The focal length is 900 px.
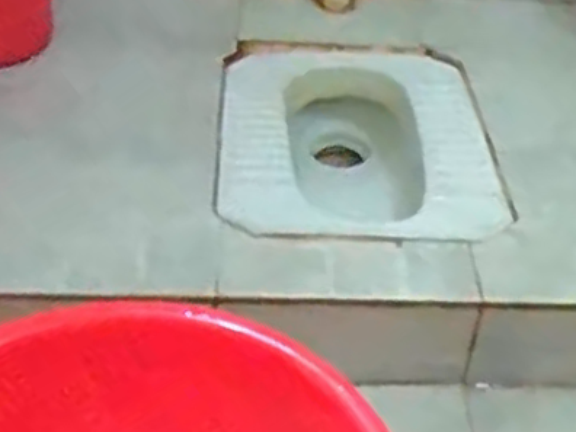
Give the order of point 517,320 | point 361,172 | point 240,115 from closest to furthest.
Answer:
point 517,320 → point 240,115 → point 361,172

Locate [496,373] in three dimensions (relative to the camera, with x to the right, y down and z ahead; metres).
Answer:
(0.239, 0.180, 1.017)

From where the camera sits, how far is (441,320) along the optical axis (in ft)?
3.231

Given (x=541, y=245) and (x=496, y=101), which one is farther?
(x=496, y=101)

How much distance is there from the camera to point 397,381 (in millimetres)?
1032

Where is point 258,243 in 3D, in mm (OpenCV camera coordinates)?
(-34, 32, 1048)

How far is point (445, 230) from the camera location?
1111 mm

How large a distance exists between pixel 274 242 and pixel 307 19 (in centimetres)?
52.6

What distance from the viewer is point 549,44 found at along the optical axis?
1.366 m

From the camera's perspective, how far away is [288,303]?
982mm

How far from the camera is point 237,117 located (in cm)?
121.7

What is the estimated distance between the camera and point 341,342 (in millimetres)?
1010

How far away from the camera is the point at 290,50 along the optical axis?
1373 mm

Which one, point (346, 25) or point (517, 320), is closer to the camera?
point (517, 320)

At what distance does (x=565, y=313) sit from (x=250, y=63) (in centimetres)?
62.0

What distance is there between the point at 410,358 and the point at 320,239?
174 millimetres

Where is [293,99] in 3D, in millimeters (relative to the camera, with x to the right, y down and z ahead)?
(8, -173, 1337)

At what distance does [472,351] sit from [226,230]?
314mm

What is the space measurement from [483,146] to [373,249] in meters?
0.247

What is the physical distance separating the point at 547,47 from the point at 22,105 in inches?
30.63

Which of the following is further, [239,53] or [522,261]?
[239,53]

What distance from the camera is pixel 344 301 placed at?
3.208 feet

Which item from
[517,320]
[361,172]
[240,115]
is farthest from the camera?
[361,172]
